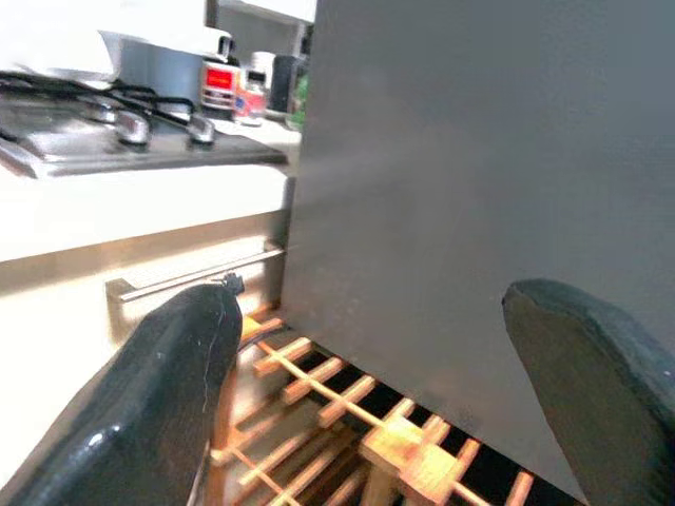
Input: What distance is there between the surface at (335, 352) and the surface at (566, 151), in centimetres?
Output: 27.2 cm
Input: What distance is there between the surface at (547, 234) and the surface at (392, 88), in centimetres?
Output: 15.4 cm
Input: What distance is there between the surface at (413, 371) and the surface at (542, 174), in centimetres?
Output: 19.4 cm
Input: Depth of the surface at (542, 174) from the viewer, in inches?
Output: 10.7 in
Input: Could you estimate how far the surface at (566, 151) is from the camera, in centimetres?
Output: 26.2 cm
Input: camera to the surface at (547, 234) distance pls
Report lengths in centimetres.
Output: 27.9 cm
